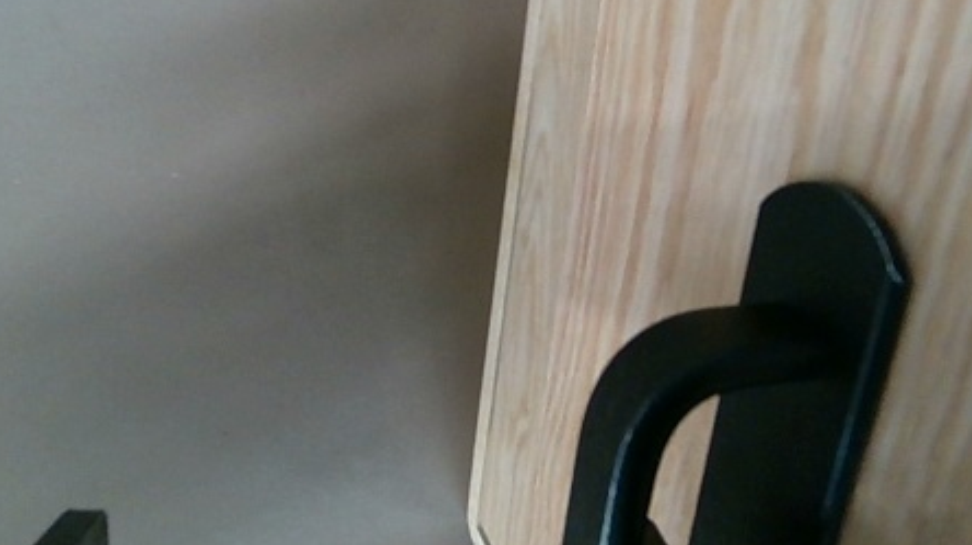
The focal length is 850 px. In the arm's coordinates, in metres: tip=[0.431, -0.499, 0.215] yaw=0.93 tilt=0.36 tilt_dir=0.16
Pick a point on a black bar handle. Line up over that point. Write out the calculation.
Black bar handle: pixel (736, 443)
Going straight down, the gripper lands at: (248, 148)
Error right in the image ≈ 0.067 m
Error up in the image ≈ 0.012 m (as if seen from straight overhead; perspective puts the point's pixel below the landing spot)
Image right, in the arm's axes = (cos(yaw), sin(yaw)) = (cos(0.93), sin(0.93)) = (0.598, 0.802)
Image up, in the arm's axes = (-sin(yaw), cos(yaw)) = (-0.802, 0.598)
Move = error right × image right + error up × image up = 0.067 × (0.598, 0.802) + 0.012 × (-0.802, 0.598) = (0.030, 0.061) m
New position = tip + move = (0.431, -0.499) + (0.030, 0.061) = (0.461, -0.438) m
Length of the move = √(0.030² + 0.061²) = 0.068 m
Lined up before moving (within 0.02 m)? 0.068 ≥ 0.02, so no
